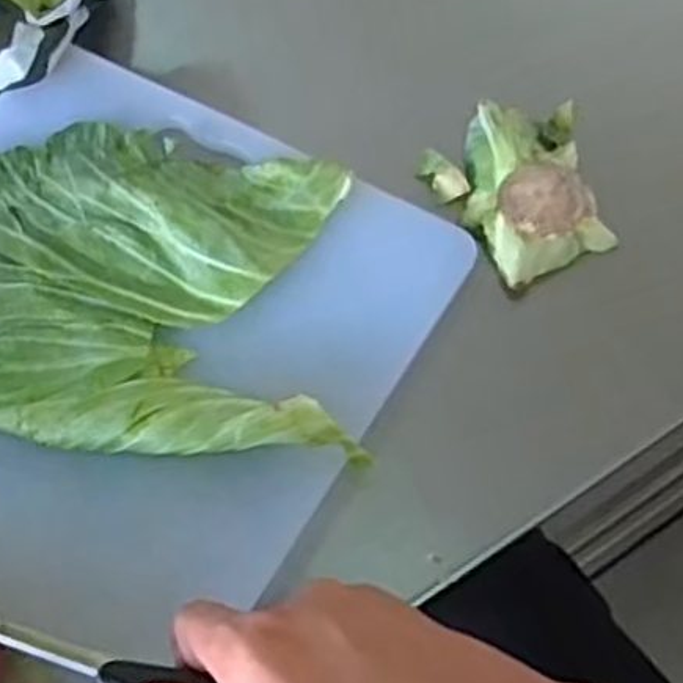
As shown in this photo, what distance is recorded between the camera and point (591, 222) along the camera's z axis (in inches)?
16.33

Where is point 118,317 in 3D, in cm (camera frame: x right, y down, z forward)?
(-8.8, -0.9, 39.1)

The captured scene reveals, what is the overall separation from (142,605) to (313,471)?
7.5 centimetres

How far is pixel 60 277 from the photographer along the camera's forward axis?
0.40 m

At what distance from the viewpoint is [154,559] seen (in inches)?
14.19

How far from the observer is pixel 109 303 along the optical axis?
1.294 feet

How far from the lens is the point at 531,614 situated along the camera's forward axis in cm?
68.9

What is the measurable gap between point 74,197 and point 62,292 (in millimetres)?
45

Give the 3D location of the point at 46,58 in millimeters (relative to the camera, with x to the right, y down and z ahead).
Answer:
(-133, -127, 432)

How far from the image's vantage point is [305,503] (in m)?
0.37

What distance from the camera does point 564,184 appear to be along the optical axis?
41.0cm

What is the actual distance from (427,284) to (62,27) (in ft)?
0.64

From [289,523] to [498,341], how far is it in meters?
1.03

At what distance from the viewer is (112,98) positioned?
445 millimetres

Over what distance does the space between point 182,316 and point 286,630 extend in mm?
156

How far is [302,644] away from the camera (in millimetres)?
262

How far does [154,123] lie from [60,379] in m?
0.13

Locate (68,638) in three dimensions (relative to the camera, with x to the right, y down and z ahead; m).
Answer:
(-0.092, 0.099, 0.340)
